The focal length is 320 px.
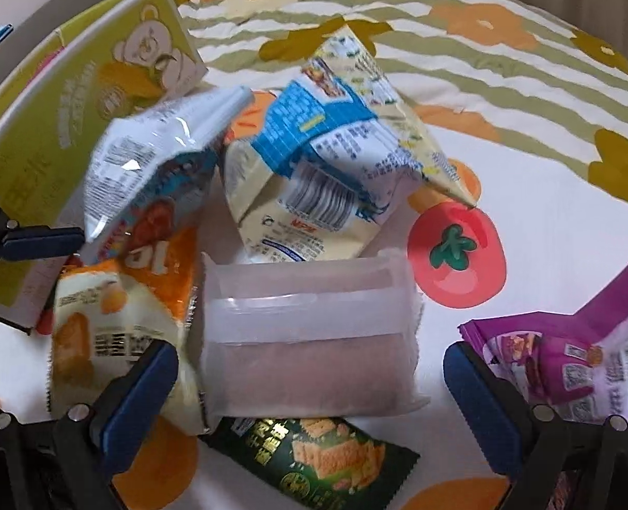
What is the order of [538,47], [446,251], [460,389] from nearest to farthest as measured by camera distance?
[460,389] → [446,251] → [538,47]

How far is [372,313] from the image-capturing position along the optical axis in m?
0.12

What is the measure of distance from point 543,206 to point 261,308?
0.17 metres

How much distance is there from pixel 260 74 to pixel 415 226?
1.810 feet

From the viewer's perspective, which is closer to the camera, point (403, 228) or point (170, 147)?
point (170, 147)

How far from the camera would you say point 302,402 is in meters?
0.11

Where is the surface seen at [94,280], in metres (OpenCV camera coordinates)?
(-0.105, 0.012, 0.125)

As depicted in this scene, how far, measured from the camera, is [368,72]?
5.41 inches

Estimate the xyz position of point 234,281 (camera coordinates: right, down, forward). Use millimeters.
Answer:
(-33, 11, 127)

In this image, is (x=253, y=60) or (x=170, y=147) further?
(x=253, y=60)

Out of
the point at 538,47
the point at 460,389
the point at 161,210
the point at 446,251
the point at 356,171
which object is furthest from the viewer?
the point at 538,47

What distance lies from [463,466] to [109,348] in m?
0.17

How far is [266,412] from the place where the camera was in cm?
11.3

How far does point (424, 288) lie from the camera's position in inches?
6.04

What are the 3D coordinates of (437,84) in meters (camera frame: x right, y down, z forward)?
(0.215, -0.295, 0.464)

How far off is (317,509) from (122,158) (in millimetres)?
187

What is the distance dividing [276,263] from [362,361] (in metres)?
0.06

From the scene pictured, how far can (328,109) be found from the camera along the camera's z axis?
0.381ft

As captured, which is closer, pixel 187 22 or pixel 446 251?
pixel 446 251

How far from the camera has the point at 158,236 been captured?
0.14 m

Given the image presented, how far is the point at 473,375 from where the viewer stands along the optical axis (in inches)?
3.33

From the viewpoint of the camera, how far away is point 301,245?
0.478ft

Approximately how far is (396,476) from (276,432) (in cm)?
5.9
